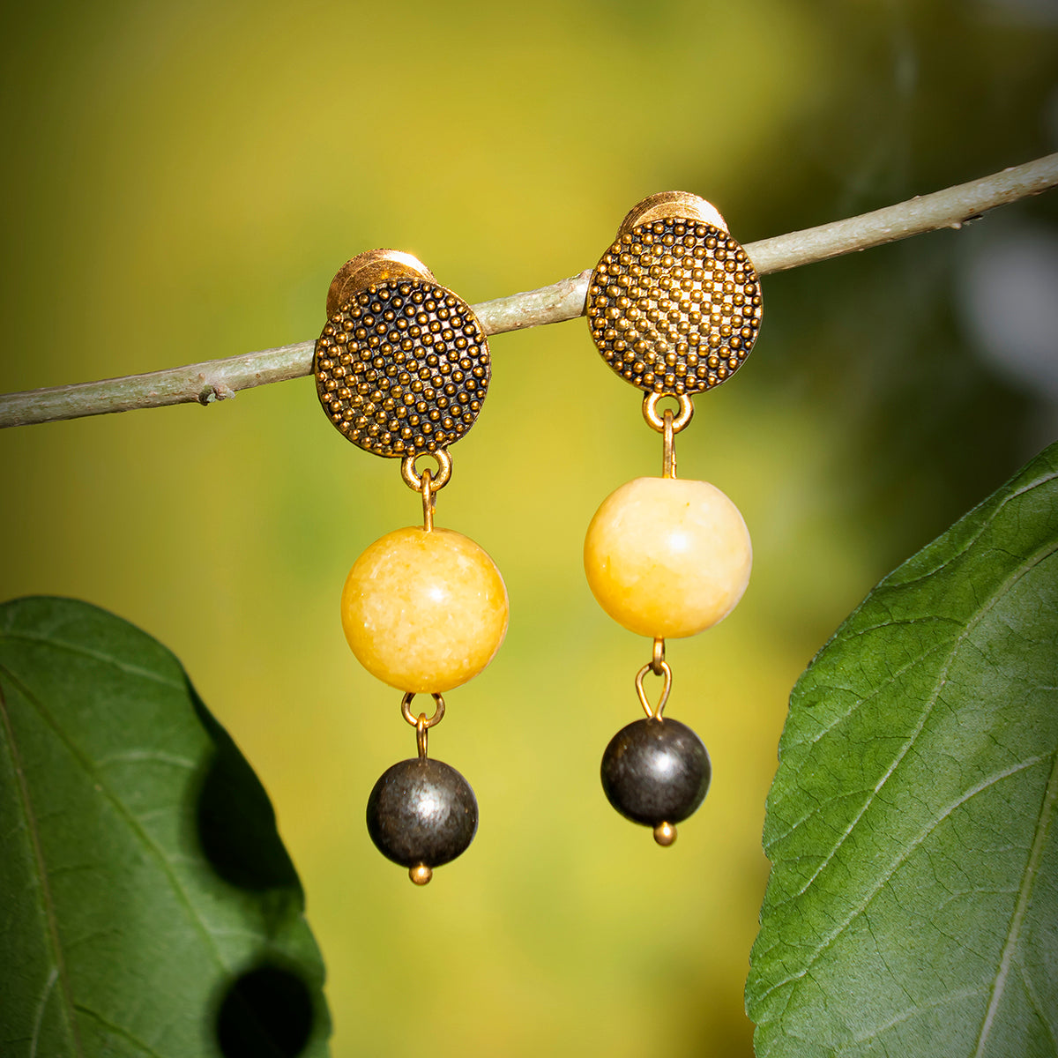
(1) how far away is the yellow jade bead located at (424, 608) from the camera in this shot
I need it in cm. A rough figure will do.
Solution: 10 cm
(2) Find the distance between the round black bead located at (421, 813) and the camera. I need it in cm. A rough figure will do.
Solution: 10 cm
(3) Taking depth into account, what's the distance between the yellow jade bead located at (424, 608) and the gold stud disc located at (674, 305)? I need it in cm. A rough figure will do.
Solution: 3 cm
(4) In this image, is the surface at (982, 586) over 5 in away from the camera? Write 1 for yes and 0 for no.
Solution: 0
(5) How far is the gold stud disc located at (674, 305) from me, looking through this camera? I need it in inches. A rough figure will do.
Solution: 4 in
